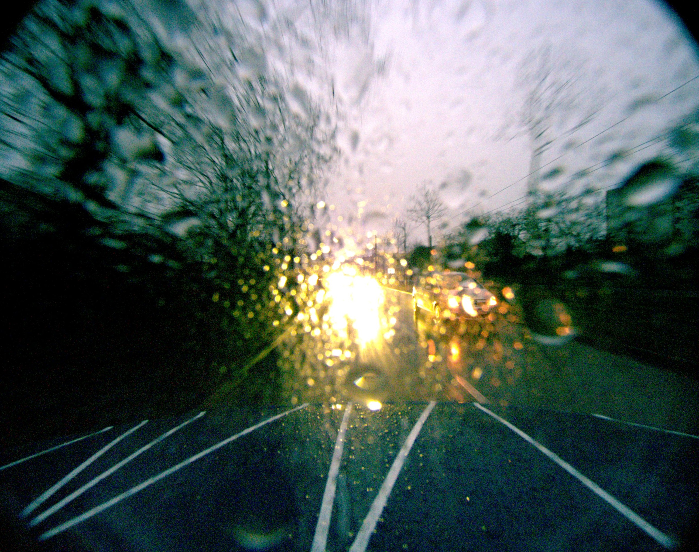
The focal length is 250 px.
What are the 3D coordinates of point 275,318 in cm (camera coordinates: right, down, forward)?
(-258, 136, 837)

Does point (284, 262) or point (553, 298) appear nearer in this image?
point (553, 298)

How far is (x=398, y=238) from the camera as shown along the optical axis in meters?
28.3

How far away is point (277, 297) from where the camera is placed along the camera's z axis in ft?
41.6

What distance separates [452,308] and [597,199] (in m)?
39.0

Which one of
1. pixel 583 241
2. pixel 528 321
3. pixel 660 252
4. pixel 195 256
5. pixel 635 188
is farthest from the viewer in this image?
pixel 635 188

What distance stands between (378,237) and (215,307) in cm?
3755

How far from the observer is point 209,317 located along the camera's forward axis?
638 centimetres

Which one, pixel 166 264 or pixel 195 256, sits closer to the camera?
pixel 166 264

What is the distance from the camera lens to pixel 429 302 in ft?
26.8

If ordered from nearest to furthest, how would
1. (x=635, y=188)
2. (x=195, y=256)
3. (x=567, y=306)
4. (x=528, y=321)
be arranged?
(x=528, y=321)
(x=567, y=306)
(x=195, y=256)
(x=635, y=188)

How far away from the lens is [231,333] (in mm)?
5817

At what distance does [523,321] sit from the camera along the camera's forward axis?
7.32 meters

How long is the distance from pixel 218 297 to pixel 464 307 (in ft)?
26.3

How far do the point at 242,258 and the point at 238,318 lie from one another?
786cm

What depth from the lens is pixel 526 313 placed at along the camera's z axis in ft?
26.9

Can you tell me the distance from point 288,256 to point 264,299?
1544 cm

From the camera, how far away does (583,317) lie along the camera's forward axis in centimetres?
761

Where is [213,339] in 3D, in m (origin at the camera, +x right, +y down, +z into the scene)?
(-2.91, 1.28, 5.20)

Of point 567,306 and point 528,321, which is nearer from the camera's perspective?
point 528,321

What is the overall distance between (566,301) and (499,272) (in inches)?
1365

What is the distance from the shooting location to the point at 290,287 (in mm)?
17973

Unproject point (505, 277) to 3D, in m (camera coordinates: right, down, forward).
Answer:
(24.76, -0.25, 39.27)
